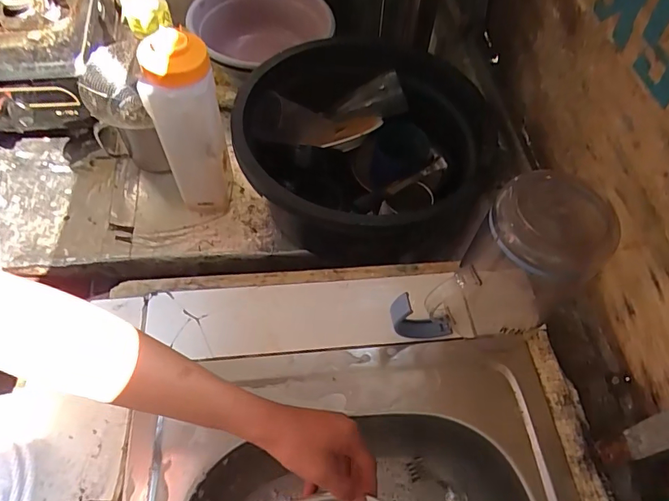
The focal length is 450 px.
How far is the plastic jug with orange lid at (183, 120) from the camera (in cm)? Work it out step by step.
Endpoints: (165, 27), (203, 213)
Physical span ≈ 31.4 cm
Span in pixels = √((203 − 165)² + (213 − 27)²) = 190 px
Distance = focal length × physical span ÷ span in pixels = 450 × 31.4 ÷ 190 = 74.4 cm
